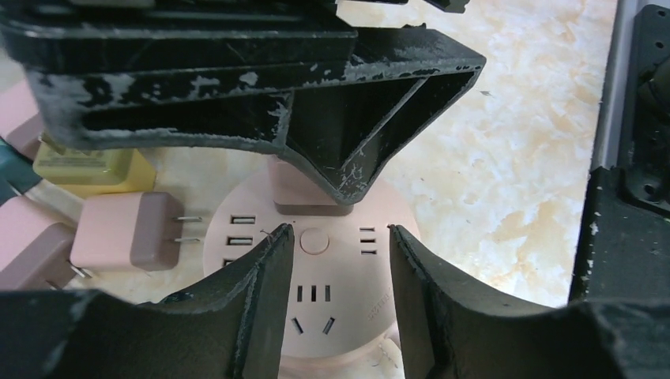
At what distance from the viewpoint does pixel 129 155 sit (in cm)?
18.5

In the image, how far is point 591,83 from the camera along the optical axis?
0.887 feet

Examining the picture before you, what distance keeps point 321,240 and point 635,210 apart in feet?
0.711

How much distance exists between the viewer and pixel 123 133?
4.8cm

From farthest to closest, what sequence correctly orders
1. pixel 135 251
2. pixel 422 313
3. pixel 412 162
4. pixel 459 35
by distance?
pixel 459 35, pixel 412 162, pixel 135 251, pixel 422 313

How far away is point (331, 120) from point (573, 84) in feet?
0.863

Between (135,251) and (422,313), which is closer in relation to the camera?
(422,313)

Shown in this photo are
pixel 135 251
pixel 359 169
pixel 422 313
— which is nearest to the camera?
pixel 422 313

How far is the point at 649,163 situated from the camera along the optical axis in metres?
0.232

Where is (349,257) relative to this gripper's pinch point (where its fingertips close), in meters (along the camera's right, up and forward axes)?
(0.004, -0.012, 0.009)

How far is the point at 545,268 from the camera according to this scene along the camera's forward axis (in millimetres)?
209

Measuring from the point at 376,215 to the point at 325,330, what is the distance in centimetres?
6.0

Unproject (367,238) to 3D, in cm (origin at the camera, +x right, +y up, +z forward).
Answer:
(1.3, -2.3, 16.4)

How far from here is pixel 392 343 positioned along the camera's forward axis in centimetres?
18.8

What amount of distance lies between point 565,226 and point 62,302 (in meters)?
0.256

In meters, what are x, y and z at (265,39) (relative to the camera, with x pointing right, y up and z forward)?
(-0.011, 0.022, 0.050)

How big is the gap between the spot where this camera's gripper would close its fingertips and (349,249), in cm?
1.5

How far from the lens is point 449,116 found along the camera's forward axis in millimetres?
250

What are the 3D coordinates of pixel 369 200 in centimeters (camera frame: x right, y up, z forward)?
(1.5, -0.6, 17.8)

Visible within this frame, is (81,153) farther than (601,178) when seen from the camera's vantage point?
No

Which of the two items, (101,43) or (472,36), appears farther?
(472,36)

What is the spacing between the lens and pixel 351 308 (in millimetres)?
146

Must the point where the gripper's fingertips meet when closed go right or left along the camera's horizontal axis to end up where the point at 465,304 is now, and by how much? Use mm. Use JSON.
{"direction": "right", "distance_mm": 25}

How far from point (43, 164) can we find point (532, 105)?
0.314 metres

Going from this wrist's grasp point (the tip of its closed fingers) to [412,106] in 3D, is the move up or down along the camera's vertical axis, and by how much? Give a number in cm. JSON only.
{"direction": "up", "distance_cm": 4.7}

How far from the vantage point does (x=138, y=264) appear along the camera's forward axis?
175mm

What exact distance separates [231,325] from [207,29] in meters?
0.053
